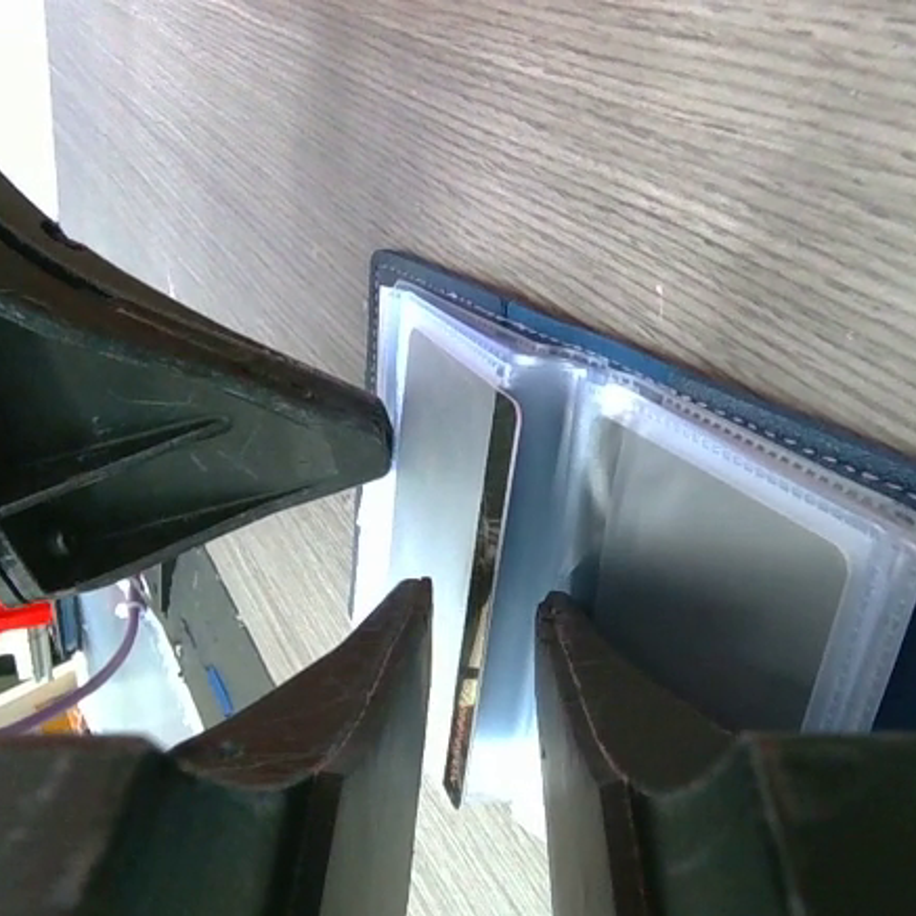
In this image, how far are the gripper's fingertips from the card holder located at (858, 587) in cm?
7.1 cm
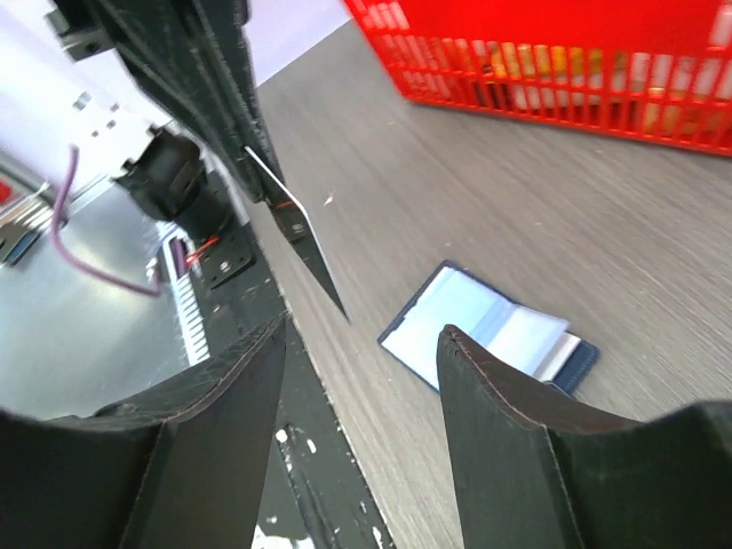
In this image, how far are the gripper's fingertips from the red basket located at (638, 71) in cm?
32.9 cm
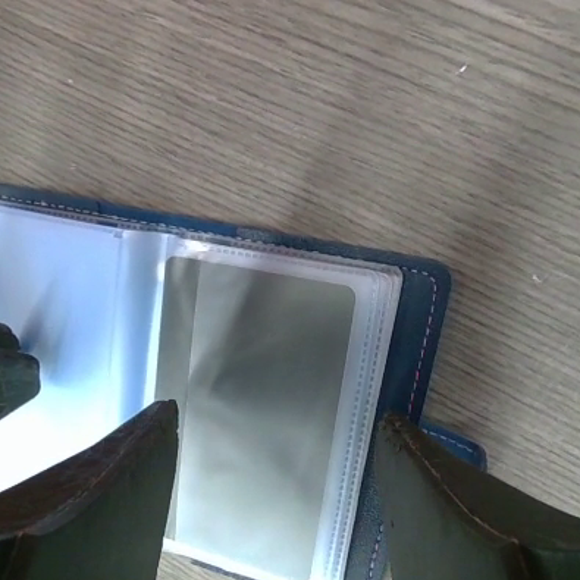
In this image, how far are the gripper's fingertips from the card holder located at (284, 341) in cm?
2.1 cm
